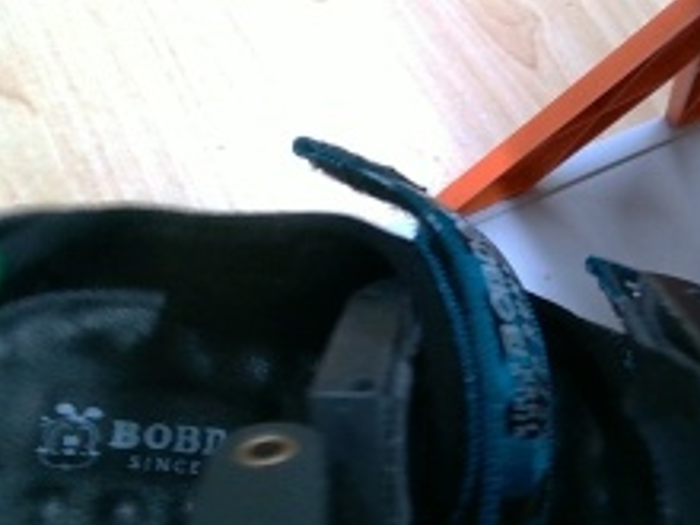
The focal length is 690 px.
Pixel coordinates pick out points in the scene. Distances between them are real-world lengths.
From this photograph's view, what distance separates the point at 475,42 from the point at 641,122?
6.6 centimetres

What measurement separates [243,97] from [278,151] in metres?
0.021

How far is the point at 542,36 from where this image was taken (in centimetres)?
25.2

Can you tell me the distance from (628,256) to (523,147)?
5.9 centimetres

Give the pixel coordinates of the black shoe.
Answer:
[116, 389]

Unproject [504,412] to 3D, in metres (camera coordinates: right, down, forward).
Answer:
(0.019, 0.019, 0.084)

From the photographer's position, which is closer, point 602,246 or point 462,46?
point 602,246

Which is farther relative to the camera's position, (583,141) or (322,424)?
(583,141)

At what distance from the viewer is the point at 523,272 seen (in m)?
0.193

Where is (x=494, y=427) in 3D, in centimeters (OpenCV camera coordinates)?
(1.8, 2.1, 8.3)

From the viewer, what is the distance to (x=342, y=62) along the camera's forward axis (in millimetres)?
227

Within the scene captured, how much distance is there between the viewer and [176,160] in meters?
0.199

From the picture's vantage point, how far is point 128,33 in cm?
21.5

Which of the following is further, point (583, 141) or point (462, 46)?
point (462, 46)

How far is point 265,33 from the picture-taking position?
22.5 cm

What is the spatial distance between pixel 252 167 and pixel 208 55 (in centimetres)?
4.0

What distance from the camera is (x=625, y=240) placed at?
20.6cm

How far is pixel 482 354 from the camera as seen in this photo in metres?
0.087
